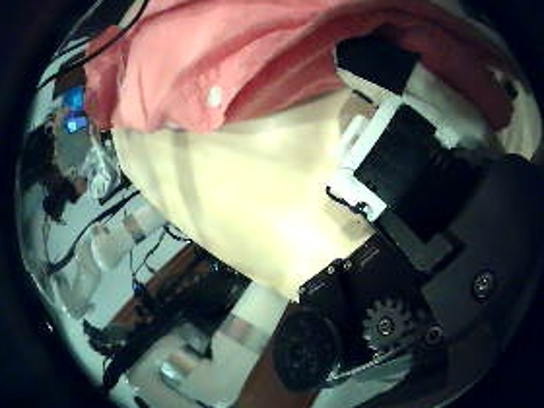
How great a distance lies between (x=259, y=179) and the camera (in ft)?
0.44

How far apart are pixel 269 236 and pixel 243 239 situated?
0.170 feet

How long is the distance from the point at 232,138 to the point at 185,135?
8.0cm

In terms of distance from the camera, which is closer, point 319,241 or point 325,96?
point 325,96

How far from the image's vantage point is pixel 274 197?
0.448 ft

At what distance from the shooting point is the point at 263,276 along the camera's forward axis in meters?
0.25

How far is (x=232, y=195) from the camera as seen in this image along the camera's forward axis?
6.54 inches

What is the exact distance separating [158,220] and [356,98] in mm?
581

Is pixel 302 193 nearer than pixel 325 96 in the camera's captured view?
No

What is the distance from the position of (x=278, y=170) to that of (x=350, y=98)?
0.246 ft

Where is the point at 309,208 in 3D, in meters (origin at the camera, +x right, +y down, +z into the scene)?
(0.033, 0.004, 0.125)

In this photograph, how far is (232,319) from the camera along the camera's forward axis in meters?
0.24

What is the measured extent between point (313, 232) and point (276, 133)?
9.5 centimetres

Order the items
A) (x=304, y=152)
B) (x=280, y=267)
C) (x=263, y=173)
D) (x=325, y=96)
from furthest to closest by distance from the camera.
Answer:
1. (x=280, y=267)
2. (x=263, y=173)
3. (x=304, y=152)
4. (x=325, y=96)

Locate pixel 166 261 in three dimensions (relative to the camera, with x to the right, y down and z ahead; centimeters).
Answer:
(-124.7, 68.9, 145.4)

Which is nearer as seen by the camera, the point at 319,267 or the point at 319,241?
the point at 319,241

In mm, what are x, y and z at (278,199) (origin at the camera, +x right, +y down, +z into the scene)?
(6, -4, 135)

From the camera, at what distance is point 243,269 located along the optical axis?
0.27 m

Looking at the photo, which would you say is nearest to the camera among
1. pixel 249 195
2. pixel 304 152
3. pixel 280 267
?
pixel 304 152

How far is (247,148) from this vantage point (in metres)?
0.12

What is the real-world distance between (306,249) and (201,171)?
0.514ft

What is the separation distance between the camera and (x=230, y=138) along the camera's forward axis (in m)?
0.12

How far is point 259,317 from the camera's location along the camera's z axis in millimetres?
235
